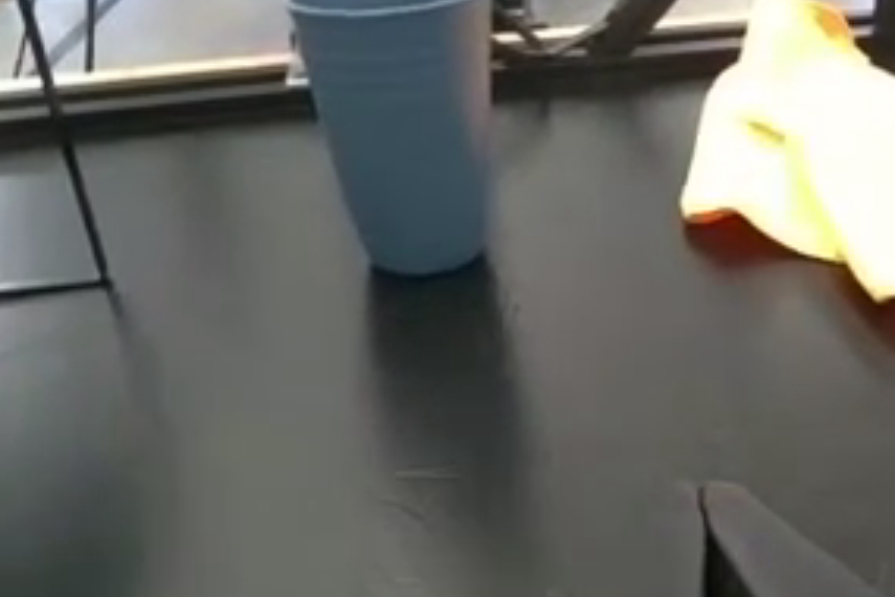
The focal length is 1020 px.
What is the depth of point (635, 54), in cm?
73.5
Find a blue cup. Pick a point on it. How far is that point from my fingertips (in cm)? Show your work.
Where the fingertips would meet: pixel (698, 537), depth: about 11.0 cm
Blue cup: pixel (397, 20), depth: about 39.7 cm
Forward = object depth - fingertip depth = 39.7 - 11.0 = 28.7 cm
Right of the fingertips: about -9.1 cm
Down from the fingertips: about -15.2 cm
Distance = sqrt(forward^2 + right^2 + down^2) = sqrt(28.7^2 + (-9.1)^2 + (-15.2)^2) = 33.7 cm
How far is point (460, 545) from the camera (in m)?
0.314
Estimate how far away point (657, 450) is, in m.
0.348
